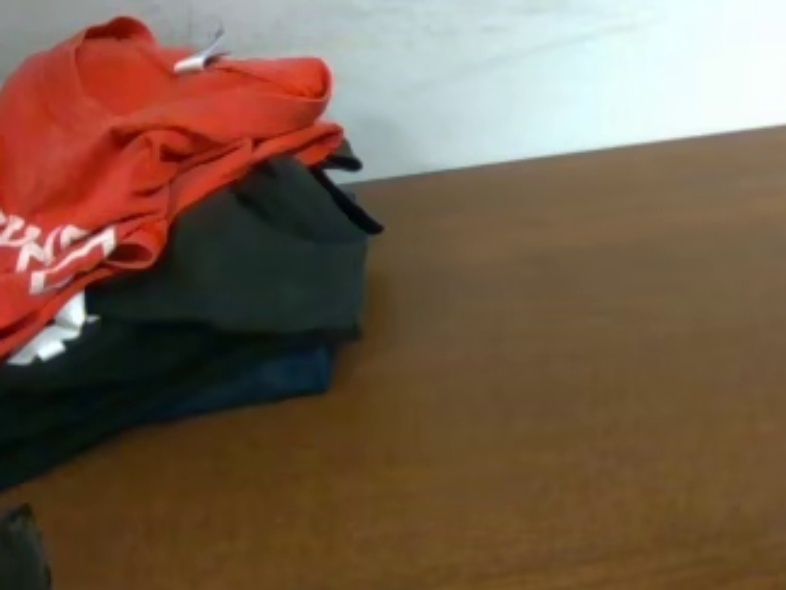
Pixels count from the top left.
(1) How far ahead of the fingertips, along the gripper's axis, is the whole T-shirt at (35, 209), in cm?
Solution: 28.1
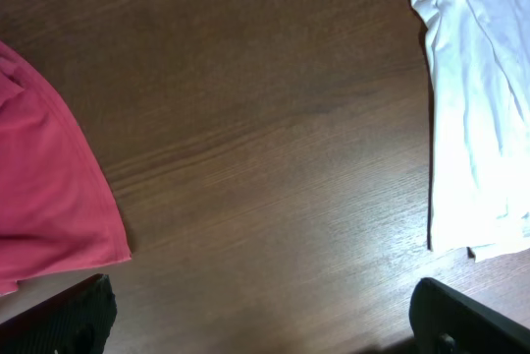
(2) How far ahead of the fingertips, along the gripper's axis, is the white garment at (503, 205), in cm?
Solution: 26.2
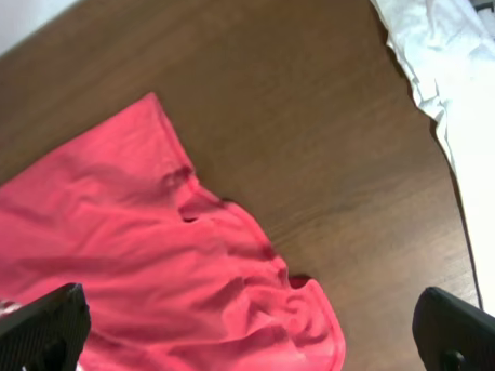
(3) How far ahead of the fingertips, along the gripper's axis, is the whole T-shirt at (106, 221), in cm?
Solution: 32.6
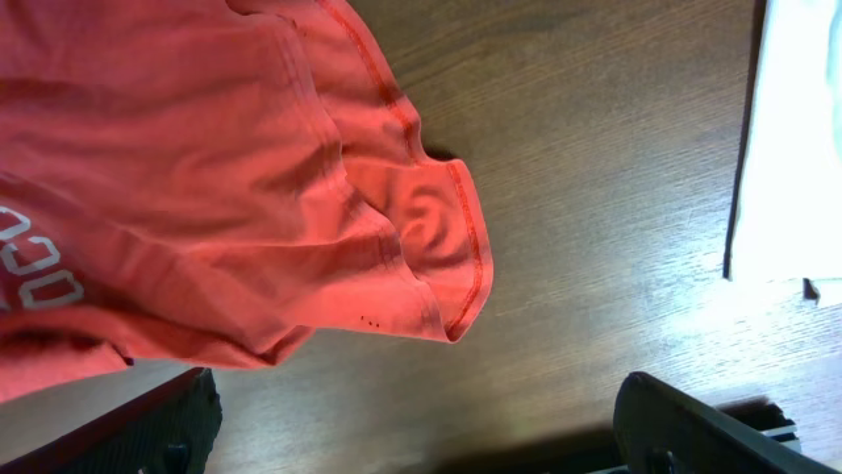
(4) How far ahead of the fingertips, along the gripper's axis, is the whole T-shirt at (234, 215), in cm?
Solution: 22.9
